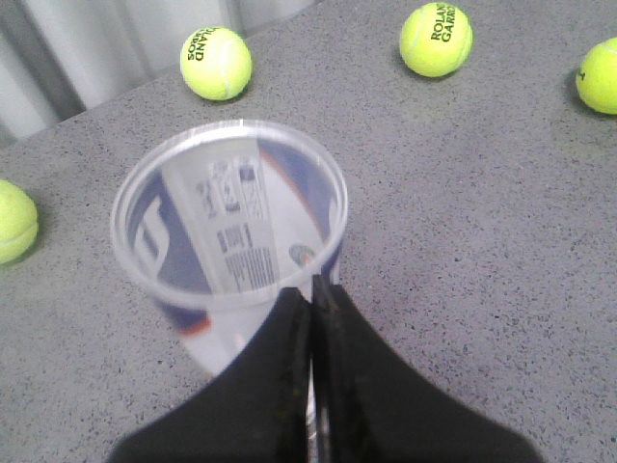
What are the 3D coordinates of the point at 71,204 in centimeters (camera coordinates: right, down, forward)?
(-20.8, -0.5, 41.7)

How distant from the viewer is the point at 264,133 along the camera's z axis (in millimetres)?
235

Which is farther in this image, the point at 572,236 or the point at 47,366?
the point at 572,236

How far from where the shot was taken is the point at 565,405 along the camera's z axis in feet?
1.01

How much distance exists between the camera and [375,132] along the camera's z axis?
44.4cm

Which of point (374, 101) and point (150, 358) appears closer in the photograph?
point (150, 358)

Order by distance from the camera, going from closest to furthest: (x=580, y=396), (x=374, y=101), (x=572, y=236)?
(x=580, y=396)
(x=572, y=236)
(x=374, y=101)

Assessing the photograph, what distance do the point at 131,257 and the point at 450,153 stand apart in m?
0.31

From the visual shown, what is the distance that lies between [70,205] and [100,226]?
3.8 cm

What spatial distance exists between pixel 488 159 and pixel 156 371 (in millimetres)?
320

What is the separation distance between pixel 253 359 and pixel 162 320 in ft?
0.96

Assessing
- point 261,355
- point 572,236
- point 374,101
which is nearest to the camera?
point 261,355

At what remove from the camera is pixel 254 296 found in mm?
189

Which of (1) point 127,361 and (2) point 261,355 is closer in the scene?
(2) point 261,355

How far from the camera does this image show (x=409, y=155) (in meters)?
0.43

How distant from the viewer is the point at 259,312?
0.19 meters

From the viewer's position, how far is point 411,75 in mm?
484

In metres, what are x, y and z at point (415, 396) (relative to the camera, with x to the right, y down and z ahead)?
(0.016, 0.028, 0.071)

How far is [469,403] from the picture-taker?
310 mm

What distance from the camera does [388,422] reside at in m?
0.06

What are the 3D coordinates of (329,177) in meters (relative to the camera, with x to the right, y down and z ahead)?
(0.010, -0.016, 0.230)

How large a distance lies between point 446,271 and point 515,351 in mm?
71
